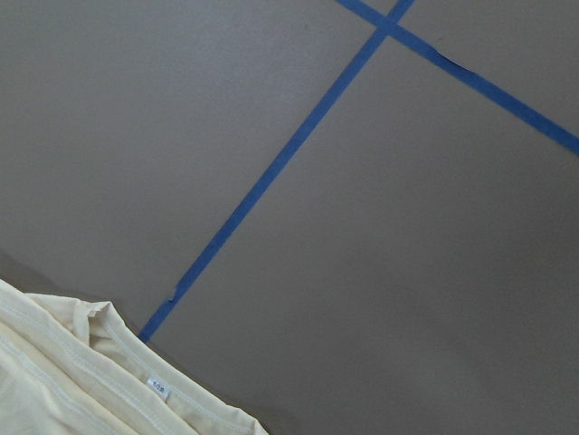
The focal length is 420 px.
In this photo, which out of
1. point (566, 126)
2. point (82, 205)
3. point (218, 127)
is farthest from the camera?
point (82, 205)

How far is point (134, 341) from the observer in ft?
1.064

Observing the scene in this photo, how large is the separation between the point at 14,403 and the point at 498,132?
434 millimetres

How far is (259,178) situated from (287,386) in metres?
0.152

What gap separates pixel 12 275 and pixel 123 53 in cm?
21.8

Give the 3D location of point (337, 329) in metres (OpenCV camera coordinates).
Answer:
(0.033, 0.079, 0.293)

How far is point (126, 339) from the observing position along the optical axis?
12.86 inches

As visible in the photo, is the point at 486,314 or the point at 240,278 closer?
the point at 486,314

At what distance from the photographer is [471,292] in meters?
0.276

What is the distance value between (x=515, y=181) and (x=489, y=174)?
0.016 meters

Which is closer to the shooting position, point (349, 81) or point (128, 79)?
point (349, 81)

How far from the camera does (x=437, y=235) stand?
0.934 feet

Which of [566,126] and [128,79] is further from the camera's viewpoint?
[128,79]

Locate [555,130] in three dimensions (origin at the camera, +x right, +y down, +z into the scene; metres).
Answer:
(0.173, -0.056, 0.273)

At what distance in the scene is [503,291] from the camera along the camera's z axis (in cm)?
27.1

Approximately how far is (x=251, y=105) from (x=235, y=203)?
7.8cm

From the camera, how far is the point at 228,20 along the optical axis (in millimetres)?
343

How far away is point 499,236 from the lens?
0.902 feet

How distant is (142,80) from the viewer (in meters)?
0.356

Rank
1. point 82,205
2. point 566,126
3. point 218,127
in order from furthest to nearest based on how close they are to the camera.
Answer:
1. point 82,205
2. point 218,127
3. point 566,126

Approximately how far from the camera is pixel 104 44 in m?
0.371

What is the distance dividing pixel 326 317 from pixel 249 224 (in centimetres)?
8.9

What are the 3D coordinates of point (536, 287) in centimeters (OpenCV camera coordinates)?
(15.7, 4.6, 26.7)
